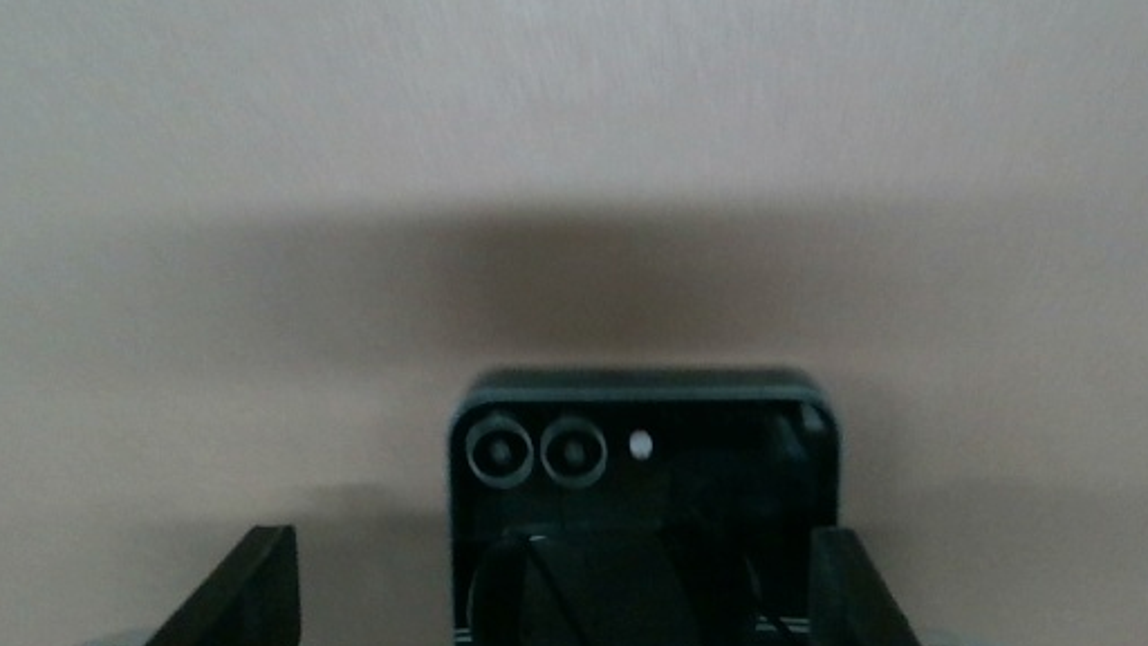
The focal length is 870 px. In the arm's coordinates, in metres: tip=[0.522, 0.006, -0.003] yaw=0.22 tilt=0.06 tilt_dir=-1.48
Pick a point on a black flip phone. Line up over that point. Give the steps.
Black flip phone: pixel (635, 512)
Where the gripper would land: (555, 549)
Offset right in the picture ≈ 0.016 m
Offset up in the picture ≈ 0.010 m
Picture right, in the arm's axes = (cos(yaw), sin(yaw)) = (cos(0.22), sin(0.22)) = (0.976, 0.218)
Picture up, in the arm's axes = (-sin(yaw), cos(yaw)) = (-0.218, 0.976)
Move = offset right × picture right + offset up × picture up = 0.016 × (0.976, 0.218) + 0.010 × (-0.218, 0.976) = (0.013, 0.013) m
New position = tip + move = (0.522, 0.006) + (0.013, 0.013) = (0.535, 0.019) m
Distance to move = √(0.013² + 0.013²) = 0.018 m
Already lined up (within 0.02 m)? 0.018 < 0.02, so yes
